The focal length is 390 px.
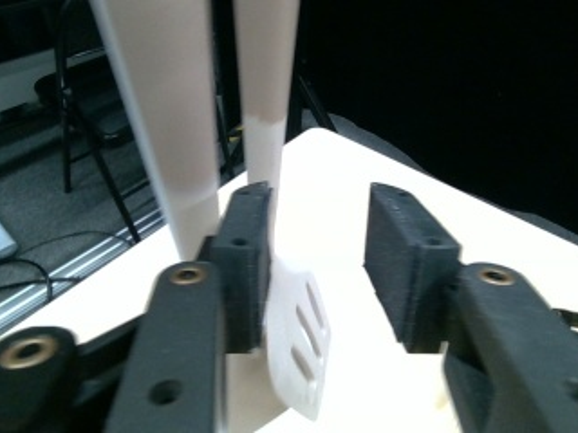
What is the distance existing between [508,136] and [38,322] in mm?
1241

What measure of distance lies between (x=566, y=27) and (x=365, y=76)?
2.049 feet

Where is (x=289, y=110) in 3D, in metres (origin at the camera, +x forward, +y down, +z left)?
(1.626, -0.438, -0.004)

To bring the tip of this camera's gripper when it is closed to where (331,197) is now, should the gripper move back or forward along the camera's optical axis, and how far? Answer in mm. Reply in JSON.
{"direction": "forward", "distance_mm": 432}

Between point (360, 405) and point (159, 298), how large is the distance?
1.091 feet

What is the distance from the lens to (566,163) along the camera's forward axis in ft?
3.582

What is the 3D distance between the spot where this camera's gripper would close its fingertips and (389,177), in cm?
49.2

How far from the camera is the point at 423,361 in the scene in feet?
1.246

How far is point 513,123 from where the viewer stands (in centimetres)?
113.4

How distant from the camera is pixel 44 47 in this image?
145.9 cm

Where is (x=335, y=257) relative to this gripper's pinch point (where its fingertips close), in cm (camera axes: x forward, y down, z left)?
(35.7, 4.1, -4.5)

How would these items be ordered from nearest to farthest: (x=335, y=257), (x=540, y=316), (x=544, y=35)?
(x=540, y=316) → (x=335, y=257) → (x=544, y=35)

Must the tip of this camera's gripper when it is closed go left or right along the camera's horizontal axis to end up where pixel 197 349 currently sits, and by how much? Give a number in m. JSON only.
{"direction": "left", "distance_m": 0.024}

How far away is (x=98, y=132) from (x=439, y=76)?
3.325ft

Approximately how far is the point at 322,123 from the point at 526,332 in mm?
1623

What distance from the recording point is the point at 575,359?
5.5cm

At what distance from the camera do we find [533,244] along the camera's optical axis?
19.50 inches

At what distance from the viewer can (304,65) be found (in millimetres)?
1550

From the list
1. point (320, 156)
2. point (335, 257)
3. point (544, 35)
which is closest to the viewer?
point (335, 257)

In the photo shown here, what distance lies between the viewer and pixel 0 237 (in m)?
1.260

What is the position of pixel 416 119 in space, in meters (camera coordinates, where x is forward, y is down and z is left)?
(1.366, -0.338, -0.446)

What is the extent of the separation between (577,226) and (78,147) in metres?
1.795

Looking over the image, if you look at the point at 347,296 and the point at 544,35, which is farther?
the point at 544,35

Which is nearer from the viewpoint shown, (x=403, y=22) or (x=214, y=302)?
(x=214, y=302)

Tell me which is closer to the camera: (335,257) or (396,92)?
(335,257)

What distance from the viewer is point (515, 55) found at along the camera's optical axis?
1038mm

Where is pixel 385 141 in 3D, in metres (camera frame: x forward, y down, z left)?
(1.539, -0.295, -0.380)
